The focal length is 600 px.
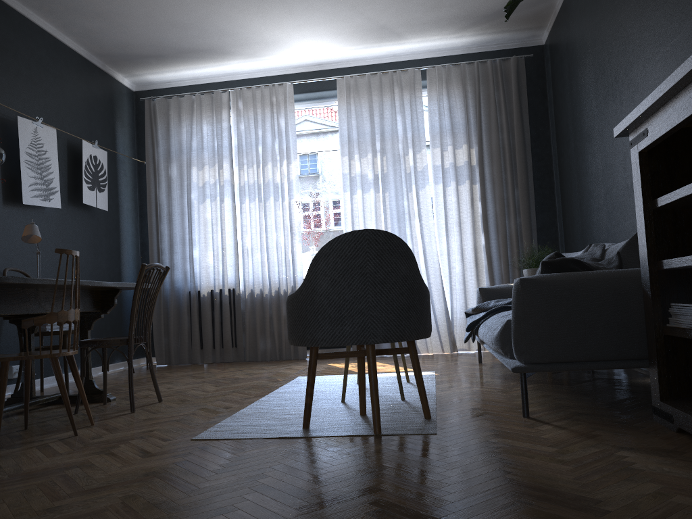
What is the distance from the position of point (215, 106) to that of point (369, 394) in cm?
392

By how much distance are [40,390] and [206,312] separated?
6.24ft

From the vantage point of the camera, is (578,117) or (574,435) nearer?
(574,435)

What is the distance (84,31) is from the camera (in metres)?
5.18

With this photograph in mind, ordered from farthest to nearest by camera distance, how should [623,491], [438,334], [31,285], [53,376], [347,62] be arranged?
1. [347,62]
2. [438,334]
3. [53,376]
4. [31,285]
5. [623,491]

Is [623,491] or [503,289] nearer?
[623,491]

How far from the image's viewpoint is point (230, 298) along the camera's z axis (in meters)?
6.07

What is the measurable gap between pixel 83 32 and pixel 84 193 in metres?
1.39

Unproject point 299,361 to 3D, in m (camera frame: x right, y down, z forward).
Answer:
(-0.45, 0.88, 5.73)

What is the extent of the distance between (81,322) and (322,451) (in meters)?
2.29

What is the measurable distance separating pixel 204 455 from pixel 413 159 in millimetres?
4179

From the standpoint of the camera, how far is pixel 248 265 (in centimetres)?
601

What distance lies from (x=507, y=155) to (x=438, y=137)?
0.68 meters

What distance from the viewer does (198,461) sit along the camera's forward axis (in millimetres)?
2104

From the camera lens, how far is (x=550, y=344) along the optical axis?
96.7 inches

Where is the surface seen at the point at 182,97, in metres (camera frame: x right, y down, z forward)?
(-1.71, -1.79, 6.26)

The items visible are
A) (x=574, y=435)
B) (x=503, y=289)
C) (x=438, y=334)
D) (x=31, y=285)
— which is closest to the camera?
(x=574, y=435)

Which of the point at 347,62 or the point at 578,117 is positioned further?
the point at 347,62

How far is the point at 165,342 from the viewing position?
6.15m

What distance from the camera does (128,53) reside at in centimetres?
567

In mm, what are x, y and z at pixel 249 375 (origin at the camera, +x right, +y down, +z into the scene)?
(-763, 842, 4745)

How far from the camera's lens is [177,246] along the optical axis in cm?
618

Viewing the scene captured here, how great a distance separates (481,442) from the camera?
84.3 inches
